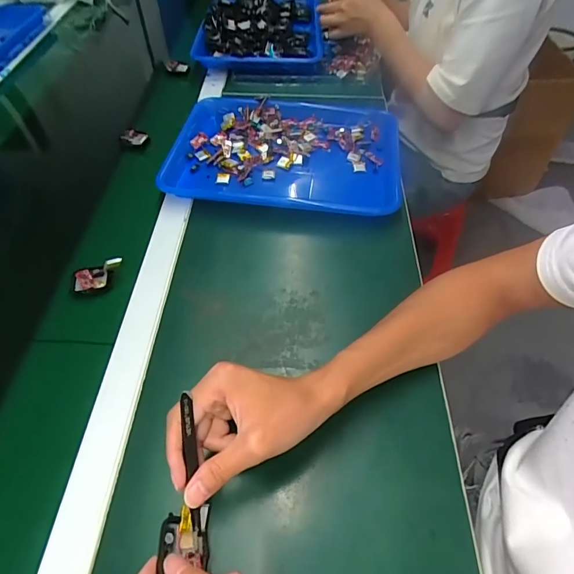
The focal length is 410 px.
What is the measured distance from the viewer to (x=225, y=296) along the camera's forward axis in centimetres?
47.0

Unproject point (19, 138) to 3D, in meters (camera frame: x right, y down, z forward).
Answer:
(-1.423, -0.788, 2.164)

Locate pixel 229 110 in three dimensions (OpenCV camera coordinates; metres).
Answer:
(-0.097, -0.297, 0.685)

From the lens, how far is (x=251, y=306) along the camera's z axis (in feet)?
1.52

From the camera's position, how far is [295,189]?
0.59 meters

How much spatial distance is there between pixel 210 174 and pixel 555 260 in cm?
45.1

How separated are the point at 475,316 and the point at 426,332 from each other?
0.189ft

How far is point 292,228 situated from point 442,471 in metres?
0.35

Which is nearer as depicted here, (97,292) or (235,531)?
(235,531)

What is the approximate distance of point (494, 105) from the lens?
0.79 meters

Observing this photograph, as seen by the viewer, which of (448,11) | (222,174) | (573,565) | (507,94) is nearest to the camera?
(573,565)

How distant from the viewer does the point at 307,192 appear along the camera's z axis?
58.7cm

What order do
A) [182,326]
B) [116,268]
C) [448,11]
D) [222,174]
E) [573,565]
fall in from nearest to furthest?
1. [573,565]
2. [182,326]
3. [116,268]
4. [222,174]
5. [448,11]

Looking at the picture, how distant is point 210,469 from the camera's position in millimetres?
298

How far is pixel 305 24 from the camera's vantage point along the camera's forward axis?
0.88m

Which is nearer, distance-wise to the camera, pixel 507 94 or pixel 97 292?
pixel 97 292

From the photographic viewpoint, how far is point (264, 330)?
443 mm

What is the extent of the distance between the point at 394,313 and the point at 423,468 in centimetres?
14.1

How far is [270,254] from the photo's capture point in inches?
20.48

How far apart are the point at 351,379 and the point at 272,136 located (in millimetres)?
448

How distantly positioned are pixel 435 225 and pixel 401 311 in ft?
2.53

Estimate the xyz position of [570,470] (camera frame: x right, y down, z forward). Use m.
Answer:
(0.248, 0.161, 0.356)

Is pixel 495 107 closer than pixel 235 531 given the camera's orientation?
No
